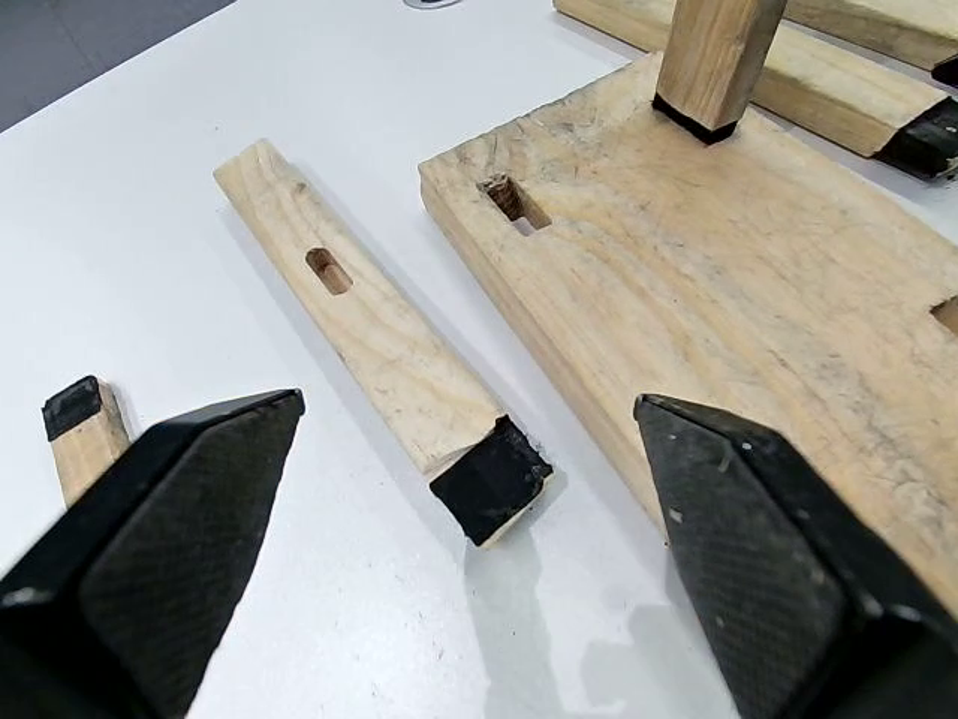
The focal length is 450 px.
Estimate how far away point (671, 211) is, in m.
0.190
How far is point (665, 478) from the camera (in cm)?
8.5
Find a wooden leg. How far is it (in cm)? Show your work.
Pixel: (720, 41)
Edges: (668, 42), (758, 76)
Apparent span = √((758 − 668)² + (76 − 42)²) = 96 px
Actual span ≈ 4.0 cm
Distance from the camera = focal length × actual span / apparent span = 450 × 4.0 / 96 = 18.8 cm
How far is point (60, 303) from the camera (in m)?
0.247
